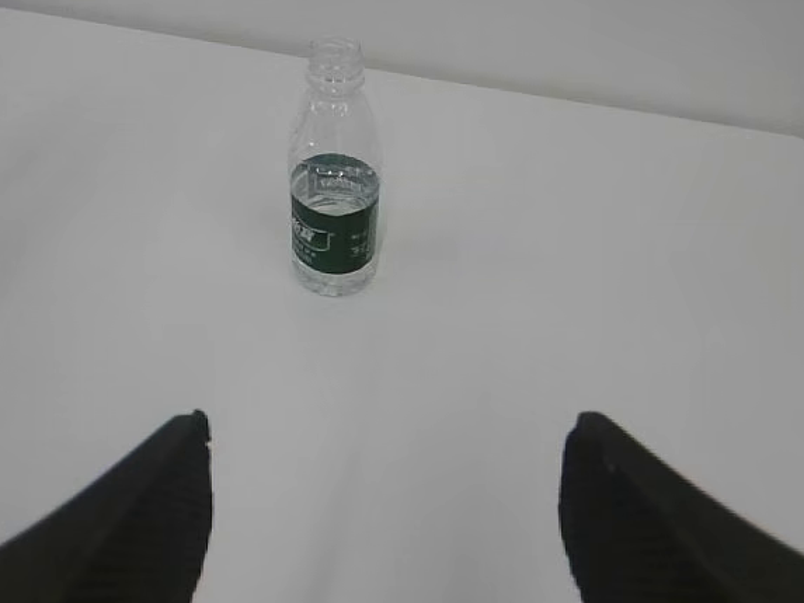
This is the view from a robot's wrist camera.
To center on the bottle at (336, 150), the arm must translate left.
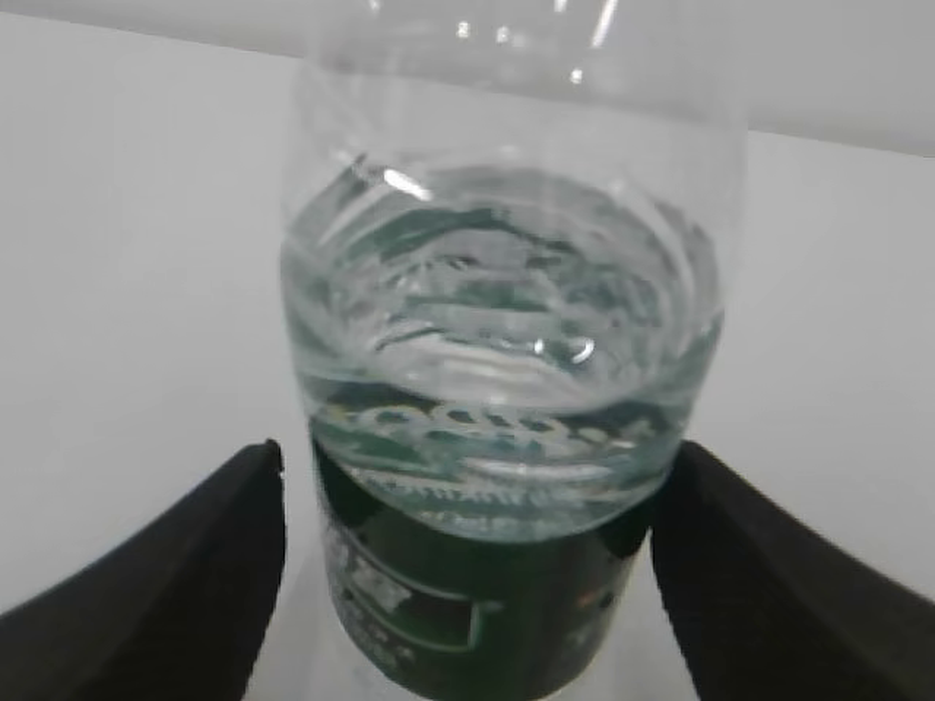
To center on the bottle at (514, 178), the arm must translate right.
